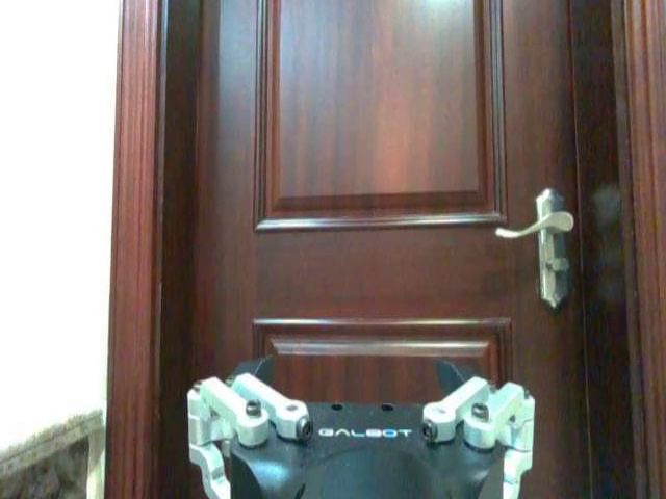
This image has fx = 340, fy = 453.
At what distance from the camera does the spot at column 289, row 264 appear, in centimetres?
Close to 63.3 cm.
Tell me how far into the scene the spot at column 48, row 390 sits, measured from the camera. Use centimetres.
Approximately 53.7 cm.
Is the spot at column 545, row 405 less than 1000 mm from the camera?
Yep.
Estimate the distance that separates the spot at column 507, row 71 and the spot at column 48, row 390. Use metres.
Approximately 0.877 m.
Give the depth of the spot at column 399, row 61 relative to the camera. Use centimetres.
Roughly 63.4 cm.
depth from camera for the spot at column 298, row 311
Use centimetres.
The spot at column 298, row 311 sits about 62.6 cm away.
